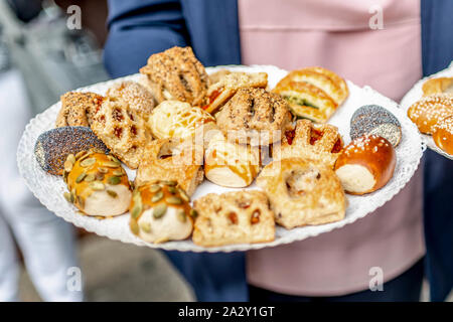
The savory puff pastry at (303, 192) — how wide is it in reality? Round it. 3 inches.
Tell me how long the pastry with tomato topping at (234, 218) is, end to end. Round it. 2 inches.
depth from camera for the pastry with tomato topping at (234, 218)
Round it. 19 inches.
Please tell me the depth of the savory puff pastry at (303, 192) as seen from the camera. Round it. 20 inches.
